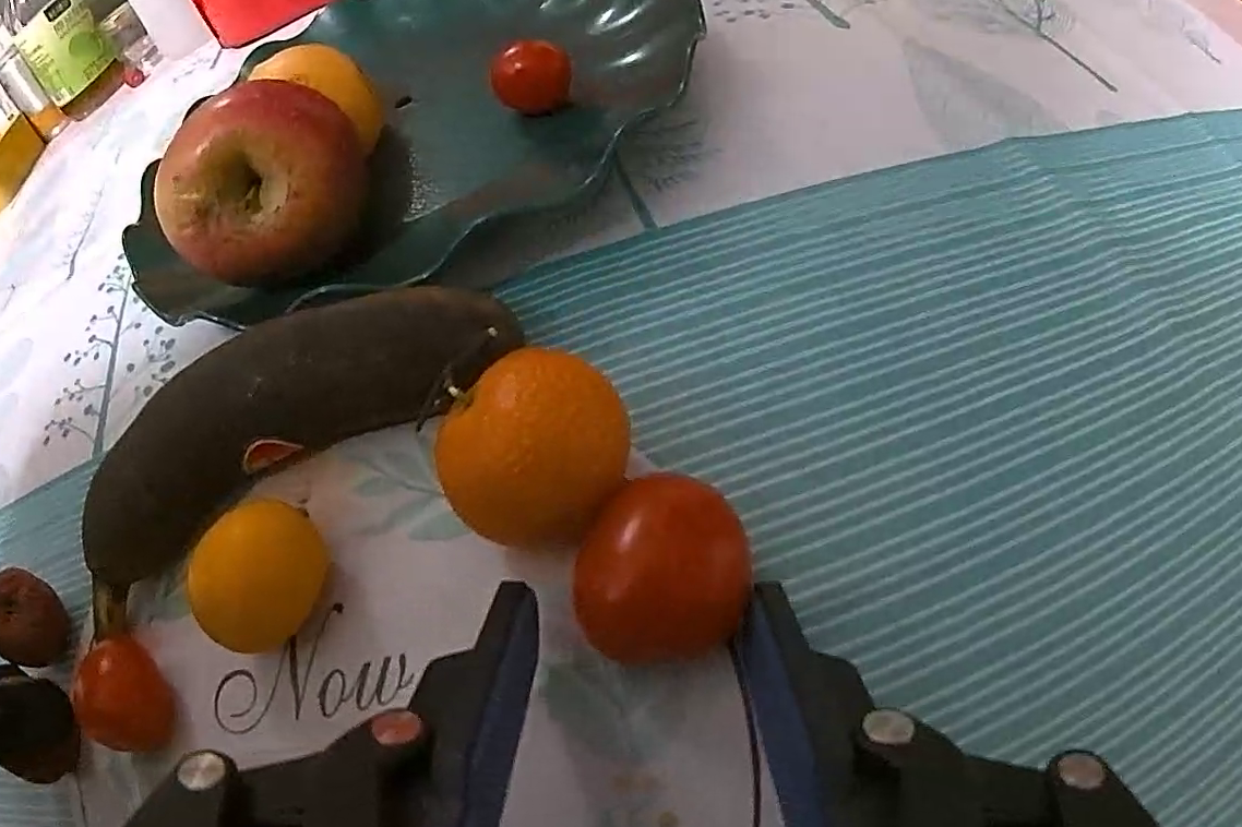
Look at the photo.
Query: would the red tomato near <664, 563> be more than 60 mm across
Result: no
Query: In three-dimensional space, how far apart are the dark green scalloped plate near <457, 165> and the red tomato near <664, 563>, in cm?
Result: Looks like 16.0 cm.
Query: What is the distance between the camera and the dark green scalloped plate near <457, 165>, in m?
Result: Its depth is about 0.206 m.
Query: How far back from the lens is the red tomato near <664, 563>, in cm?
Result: I'd say 11.0 cm.
